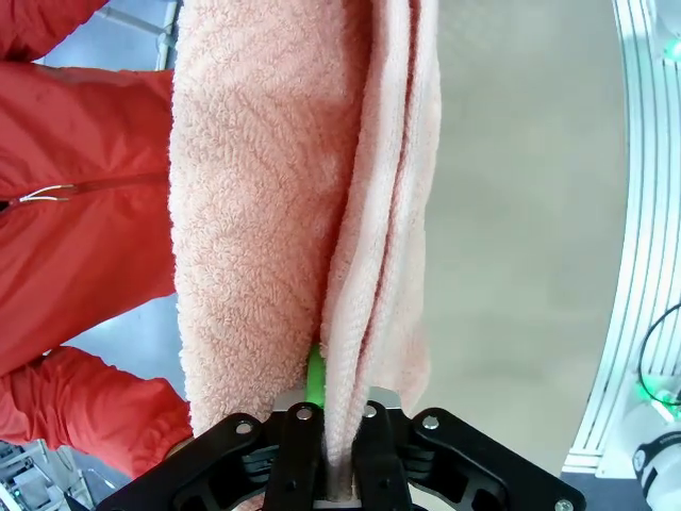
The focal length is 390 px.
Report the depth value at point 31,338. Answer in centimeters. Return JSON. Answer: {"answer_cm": 35.5}
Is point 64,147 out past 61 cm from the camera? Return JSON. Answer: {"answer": false}
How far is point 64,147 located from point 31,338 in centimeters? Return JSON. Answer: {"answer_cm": 23.1}
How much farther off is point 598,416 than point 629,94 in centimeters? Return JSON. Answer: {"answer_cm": 8.7}
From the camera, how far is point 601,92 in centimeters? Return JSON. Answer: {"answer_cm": 41.1}
